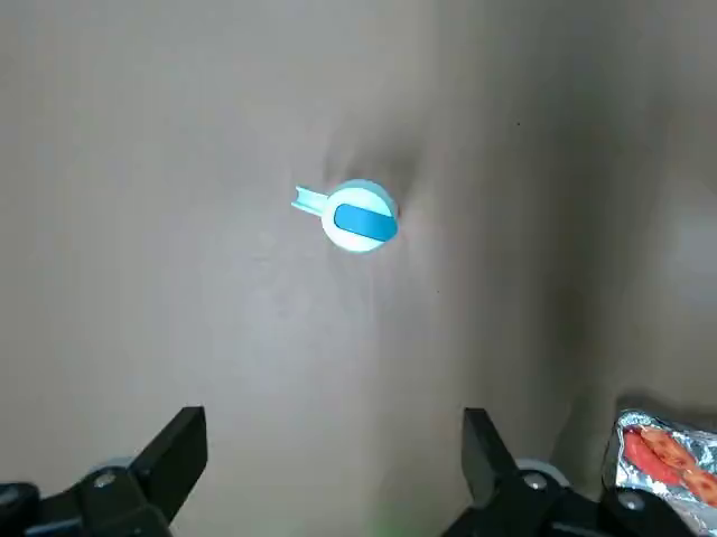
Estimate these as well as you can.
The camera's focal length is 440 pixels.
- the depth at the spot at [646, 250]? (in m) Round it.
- 0.55 m.
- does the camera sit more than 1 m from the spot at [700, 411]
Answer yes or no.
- No.
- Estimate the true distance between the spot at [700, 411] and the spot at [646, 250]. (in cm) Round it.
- 25 cm.
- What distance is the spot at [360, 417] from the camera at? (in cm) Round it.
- 62 cm.
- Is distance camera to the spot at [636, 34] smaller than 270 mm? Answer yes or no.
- No.
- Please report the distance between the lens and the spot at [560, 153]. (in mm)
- 535 mm.
